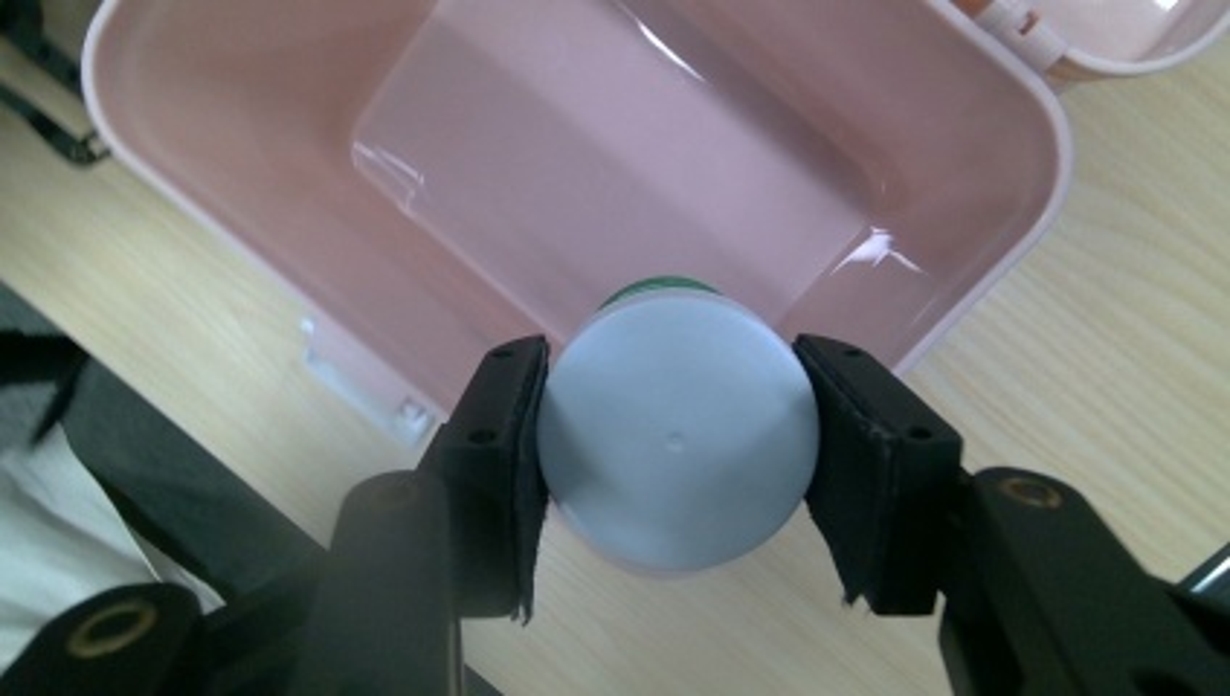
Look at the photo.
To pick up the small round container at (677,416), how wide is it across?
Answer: 3.8 centimeters
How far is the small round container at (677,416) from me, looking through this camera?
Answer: 8.7 centimeters
